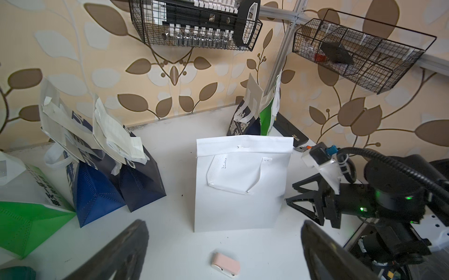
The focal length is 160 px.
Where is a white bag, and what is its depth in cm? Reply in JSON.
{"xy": [242, 163], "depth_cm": 36.8}
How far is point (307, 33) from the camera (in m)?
0.718
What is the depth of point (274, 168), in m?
0.381
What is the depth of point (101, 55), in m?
0.481
